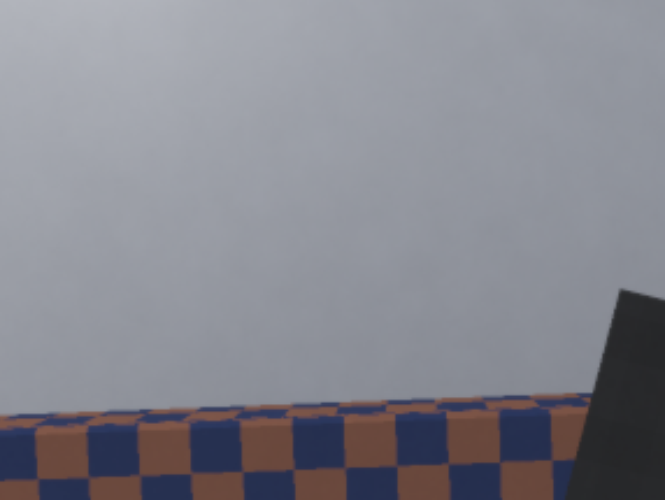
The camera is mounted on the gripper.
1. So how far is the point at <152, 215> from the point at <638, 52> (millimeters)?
630
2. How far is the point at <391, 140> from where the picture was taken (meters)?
1.125
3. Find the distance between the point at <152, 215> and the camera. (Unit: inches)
45.1
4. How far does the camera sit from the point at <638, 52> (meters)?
1.104
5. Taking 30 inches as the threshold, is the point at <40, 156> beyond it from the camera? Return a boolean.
true
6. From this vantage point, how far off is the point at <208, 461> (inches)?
10.3
